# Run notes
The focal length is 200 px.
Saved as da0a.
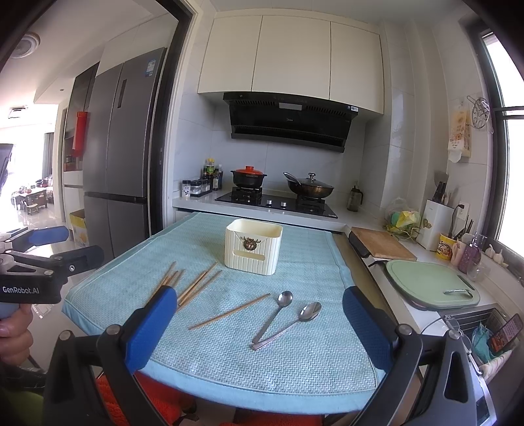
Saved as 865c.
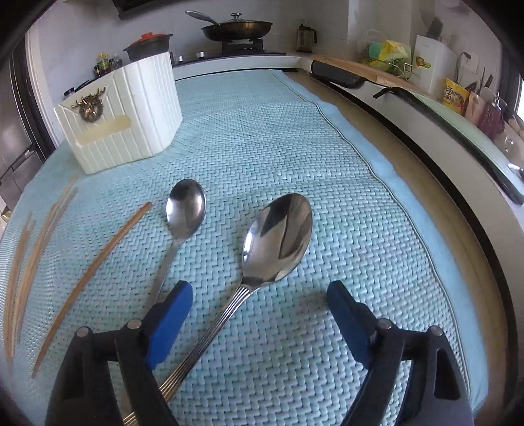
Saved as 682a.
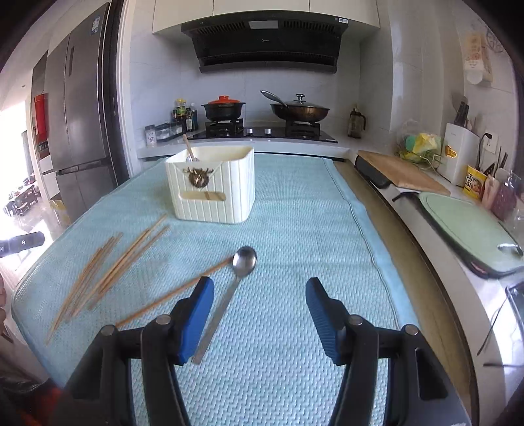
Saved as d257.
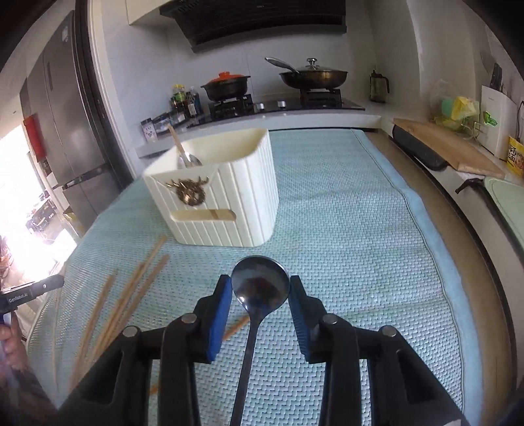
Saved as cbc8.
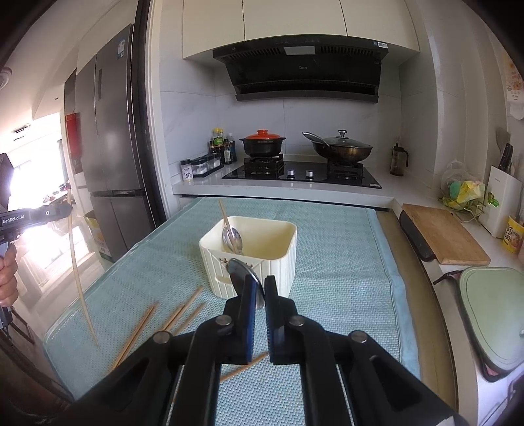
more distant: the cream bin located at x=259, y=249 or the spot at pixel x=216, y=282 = The cream bin located at x=259, y=249
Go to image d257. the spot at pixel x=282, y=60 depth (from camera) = 0.870 meters
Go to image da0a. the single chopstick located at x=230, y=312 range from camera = 0.427 meters
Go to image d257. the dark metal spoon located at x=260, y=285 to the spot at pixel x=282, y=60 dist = 1.262 meters
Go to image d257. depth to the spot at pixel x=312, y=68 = 0.633 meters
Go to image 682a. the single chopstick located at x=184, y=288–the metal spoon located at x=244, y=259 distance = 0.096 meters
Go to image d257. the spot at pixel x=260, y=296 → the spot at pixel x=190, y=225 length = 0.181 meters
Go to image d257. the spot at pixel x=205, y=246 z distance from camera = 0.291 meters
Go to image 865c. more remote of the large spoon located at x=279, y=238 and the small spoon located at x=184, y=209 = The small spoon
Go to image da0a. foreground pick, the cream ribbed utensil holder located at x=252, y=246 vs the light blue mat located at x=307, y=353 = The light blue mat
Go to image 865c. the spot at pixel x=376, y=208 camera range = 0.158 meters
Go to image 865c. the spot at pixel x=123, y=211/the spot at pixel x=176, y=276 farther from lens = The spot at pixel x=123, y=211
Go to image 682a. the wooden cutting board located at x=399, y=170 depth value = 0.466 meters
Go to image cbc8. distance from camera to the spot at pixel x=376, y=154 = 1.080 meters
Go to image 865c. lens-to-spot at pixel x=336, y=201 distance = 0.164 meters
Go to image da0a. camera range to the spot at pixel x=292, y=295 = 0.483 meters
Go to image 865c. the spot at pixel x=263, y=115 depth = 0.273 meters
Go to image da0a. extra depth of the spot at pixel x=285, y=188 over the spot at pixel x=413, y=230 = 0.754 meters
